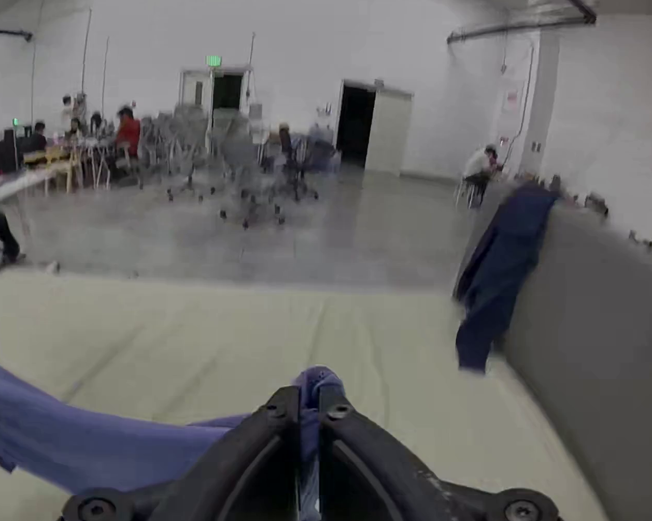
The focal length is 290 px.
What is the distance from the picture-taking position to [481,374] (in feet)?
2.365

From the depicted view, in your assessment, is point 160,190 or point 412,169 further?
point 412,169

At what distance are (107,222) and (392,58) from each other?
652.2cm

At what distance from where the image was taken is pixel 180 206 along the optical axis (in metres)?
3.019

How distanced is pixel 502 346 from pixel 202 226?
258.0 cm

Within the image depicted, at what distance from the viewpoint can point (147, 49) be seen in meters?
4.547

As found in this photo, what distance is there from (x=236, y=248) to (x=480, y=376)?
202.6 cm

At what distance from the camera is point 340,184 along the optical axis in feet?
15.926

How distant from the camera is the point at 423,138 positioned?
673.2 cm

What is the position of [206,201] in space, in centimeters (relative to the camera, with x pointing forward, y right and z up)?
(324.5, -140.6, 69.8)

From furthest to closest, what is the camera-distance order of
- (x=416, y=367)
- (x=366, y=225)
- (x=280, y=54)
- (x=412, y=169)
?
(x=412, y=169) > (x=280, y=54) > (x=366, y=225) > (x=416, y=367)

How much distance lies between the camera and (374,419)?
574 mm

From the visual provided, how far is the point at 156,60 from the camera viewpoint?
4.738 metres

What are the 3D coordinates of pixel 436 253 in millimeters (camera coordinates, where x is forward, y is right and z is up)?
(2874, 1124, 73)

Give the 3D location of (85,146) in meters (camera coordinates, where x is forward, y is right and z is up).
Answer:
(3.385, -3.784, 1.827)

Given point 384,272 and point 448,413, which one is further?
point 384,272

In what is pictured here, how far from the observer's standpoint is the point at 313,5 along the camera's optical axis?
4807 mm

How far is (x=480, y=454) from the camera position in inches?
19.38

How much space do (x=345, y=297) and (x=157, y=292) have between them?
634 mm

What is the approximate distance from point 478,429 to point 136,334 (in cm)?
90.6

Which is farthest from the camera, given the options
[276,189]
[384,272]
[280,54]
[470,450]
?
[280,54]

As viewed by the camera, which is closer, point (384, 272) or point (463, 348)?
point (463, 348)

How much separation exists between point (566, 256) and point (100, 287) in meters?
1.394
